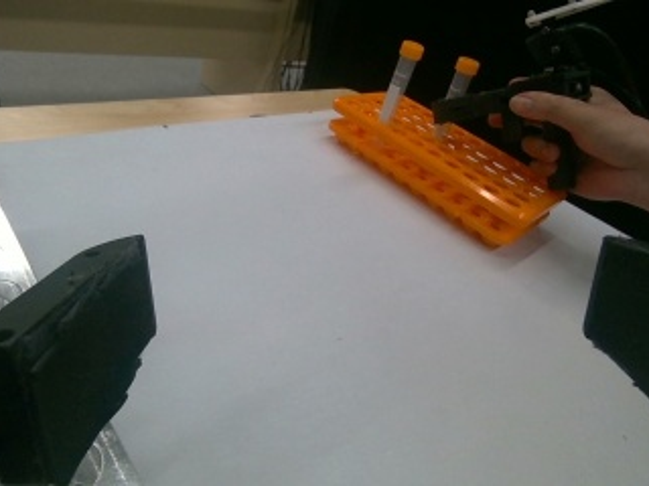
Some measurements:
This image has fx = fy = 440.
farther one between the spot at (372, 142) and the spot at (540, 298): The spot at (372, 142)
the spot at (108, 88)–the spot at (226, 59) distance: 63 centimeters
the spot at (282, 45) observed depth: 183 centimeters
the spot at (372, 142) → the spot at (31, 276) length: 38 centimeters
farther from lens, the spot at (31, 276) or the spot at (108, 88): The spot at (108, 88)
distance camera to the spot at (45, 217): 29 centimeters
